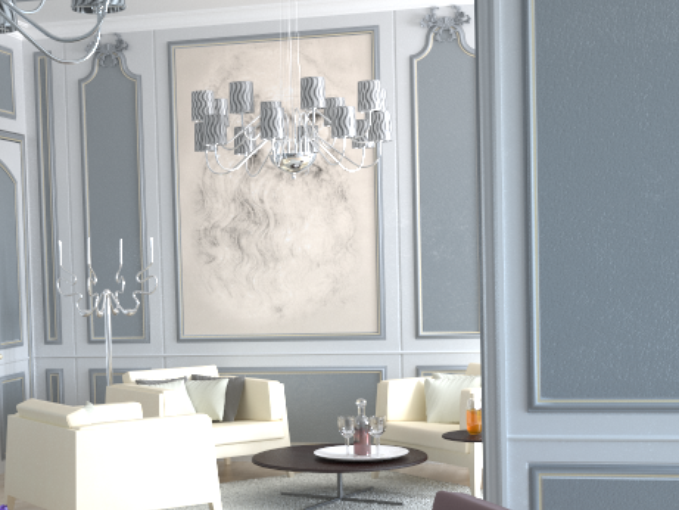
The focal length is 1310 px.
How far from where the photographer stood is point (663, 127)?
4.01 m

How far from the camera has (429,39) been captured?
25.5ft

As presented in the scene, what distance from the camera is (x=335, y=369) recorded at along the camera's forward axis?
7.85 m

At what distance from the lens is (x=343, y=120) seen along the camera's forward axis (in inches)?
240

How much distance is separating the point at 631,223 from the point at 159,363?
4.54 m

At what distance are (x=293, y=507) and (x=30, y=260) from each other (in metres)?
2.79

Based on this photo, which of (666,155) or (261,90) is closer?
(666,155)

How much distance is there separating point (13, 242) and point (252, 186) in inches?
59.8

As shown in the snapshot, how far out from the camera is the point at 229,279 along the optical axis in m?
7.97

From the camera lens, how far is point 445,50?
7.76 metres

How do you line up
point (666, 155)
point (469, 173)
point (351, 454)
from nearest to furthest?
point (666, 155)
point (351, 454)
point (469, 173)

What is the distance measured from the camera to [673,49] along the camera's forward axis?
4.01m

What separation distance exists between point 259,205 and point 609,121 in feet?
13.5

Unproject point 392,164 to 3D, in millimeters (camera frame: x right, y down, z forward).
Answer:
(304, -528, 7808)

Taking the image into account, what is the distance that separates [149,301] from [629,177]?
4543 mm

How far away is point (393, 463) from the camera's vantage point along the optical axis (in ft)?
20.6

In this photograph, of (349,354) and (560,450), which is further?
(349,354)

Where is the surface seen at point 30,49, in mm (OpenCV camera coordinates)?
(-1949, -1297, 8180)

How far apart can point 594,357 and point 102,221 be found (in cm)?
467

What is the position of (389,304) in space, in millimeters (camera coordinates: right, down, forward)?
(292, 295, 7813)

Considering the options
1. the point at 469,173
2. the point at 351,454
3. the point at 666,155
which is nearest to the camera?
the point at 666,155

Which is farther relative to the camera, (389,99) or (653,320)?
(389,99)

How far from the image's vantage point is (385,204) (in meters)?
7.82
